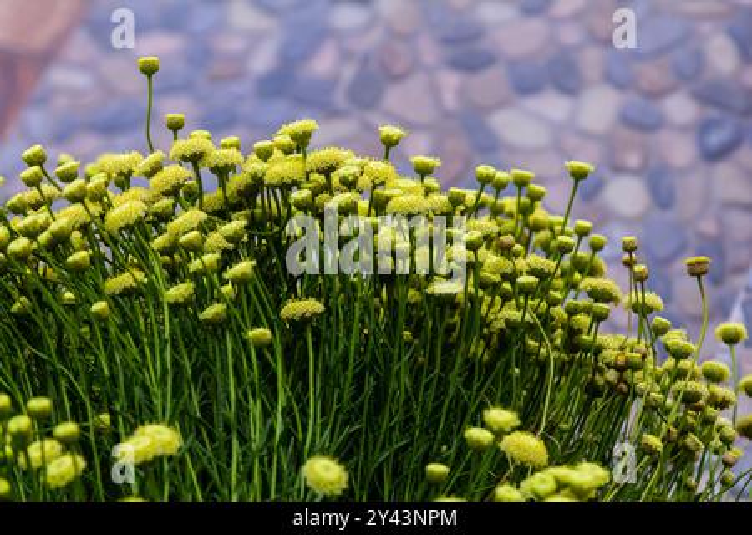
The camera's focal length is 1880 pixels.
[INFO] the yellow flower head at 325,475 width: 1.3 centimetres
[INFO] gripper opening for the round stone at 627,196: 3.9 centimetres
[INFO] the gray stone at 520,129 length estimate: 5.4 centimetres
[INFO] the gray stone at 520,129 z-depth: 158.3 centimetres
